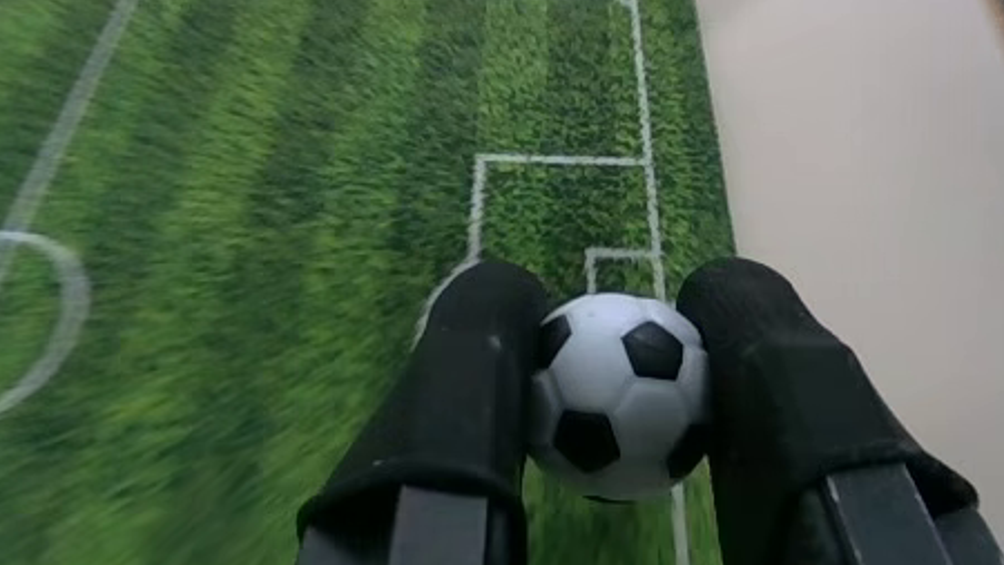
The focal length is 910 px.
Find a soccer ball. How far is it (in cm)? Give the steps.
Position in the image: (616, 389)
Endpoints: (616, 501), (623, 296)
Size in the image = √((623 - 616)² + (501 - 296)²) = 205 px
Physical size ≈ 2.0 cm
Depth = focal length · physical size / size in the image = 910 · 2.0 / 205 = 8.9 cm
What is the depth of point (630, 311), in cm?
9.1
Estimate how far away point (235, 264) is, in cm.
14.8
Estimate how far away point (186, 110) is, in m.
0.17
